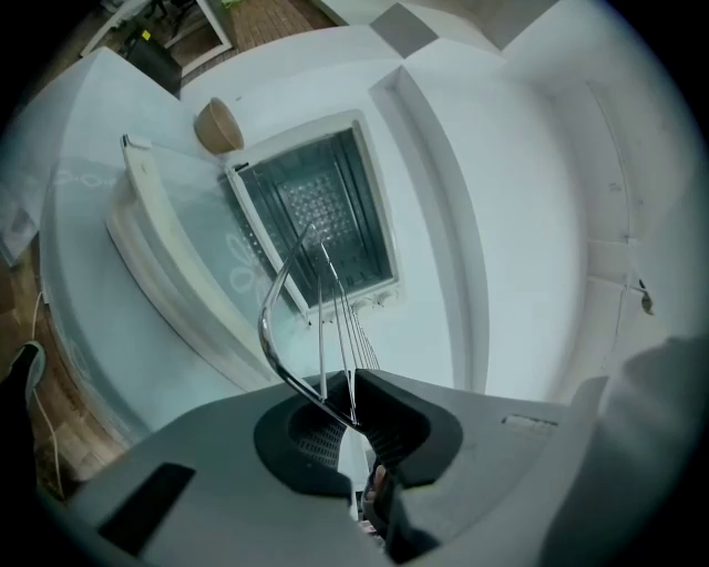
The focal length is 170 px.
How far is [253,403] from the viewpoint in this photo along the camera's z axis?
0.188 feet

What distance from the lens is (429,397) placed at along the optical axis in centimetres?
6.4

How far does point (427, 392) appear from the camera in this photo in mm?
69

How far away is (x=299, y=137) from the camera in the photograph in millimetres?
229

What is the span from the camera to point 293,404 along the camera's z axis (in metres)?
0.06

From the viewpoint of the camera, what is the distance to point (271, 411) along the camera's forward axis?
0.05 m
